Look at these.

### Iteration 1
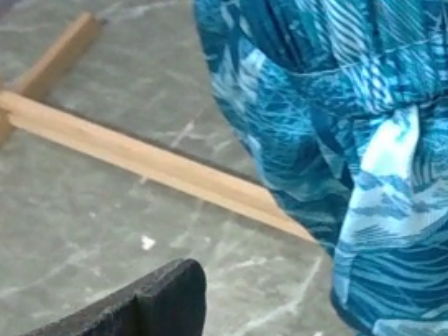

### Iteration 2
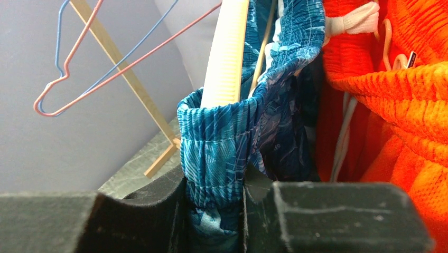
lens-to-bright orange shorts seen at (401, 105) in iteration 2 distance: 4 in
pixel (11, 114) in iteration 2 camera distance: 21 in
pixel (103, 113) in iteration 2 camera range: 27 in
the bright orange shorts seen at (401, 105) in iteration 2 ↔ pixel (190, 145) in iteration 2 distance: 4 in
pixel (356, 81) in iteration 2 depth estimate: 6 in
